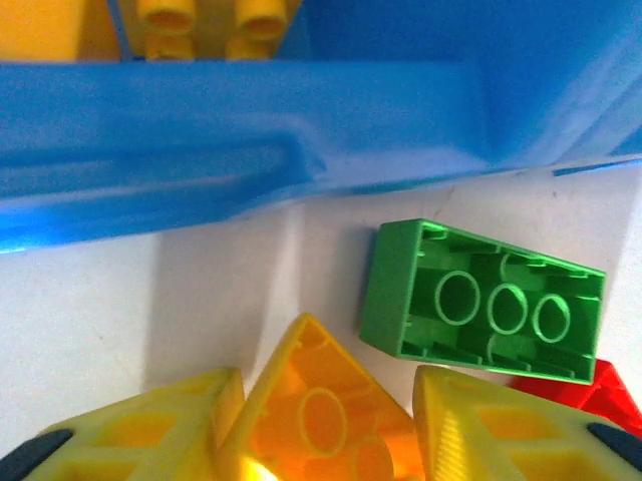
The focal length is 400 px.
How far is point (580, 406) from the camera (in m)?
0.107
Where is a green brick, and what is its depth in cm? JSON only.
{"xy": [482, 302], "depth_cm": 10.0}
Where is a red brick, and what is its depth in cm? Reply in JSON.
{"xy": [577, 389], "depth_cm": 11.0}
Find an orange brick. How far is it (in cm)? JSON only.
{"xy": [321, 426], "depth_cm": 8.1}
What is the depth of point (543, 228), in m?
0.134
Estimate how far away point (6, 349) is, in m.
0.080
